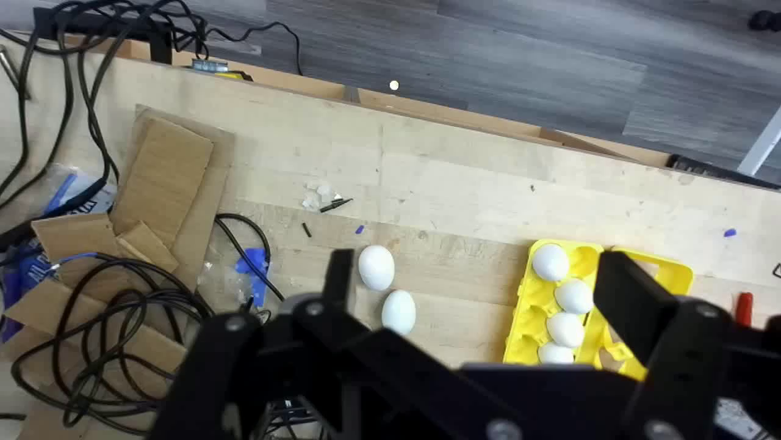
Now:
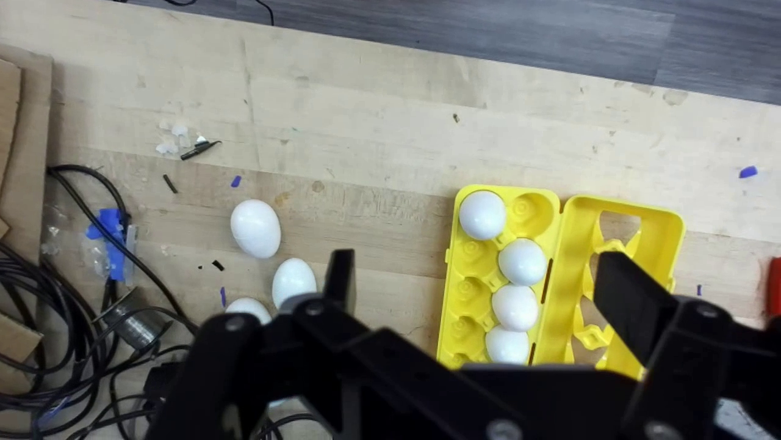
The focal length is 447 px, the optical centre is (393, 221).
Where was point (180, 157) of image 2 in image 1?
[319, 210]
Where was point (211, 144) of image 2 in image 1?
[345, 201]
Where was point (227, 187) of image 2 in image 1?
[351, 234]
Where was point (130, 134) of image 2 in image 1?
[281, 191]
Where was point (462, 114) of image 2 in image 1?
[537, 185]
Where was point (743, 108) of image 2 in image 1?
[730, 189]
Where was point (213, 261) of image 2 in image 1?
hidden
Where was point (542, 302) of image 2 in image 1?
[583, 325]
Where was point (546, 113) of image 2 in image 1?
[596, 187]
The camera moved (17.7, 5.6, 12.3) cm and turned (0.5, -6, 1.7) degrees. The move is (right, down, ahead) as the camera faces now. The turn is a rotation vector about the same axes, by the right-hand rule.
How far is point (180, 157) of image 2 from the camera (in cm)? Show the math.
In image 1: (319, 210)
Lens distortion: small
Without the rotation = (319, 210) rotated by (-0.5, 6, -1.7) degrees = (366, 215)
Parallax in x = 366 - 180 = 186 px
Pixels from centre = 366 - 393 = -27 px
Depth = (focal length * move right - pixels from centre * move ahead) / parallax = (447 * 17.7 - (-27) * 12.3) / 186 = (7911.9 - (-332.1)) / 186 = 8244 / 186 = 44.3 cm
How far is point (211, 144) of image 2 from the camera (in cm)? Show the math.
In image 1: (345, 201)
Lens distortion: small
Without the rotation = (345, 201) rotated by (-0.5, 6, -1.7) degrees = (391, 206)
Parallax in x = 391 - 211 = 180 px
Pixels from centre = 391 - 393 = -2 px
Depth = (focal length * move right - pixels from centre * move ahead) / parallax = (447 * 17.7 - (-2) * 12.3) / 180 = (7911.9 - (-24.6)) / 180 = 7936.5 / 180 = 44.1 cm
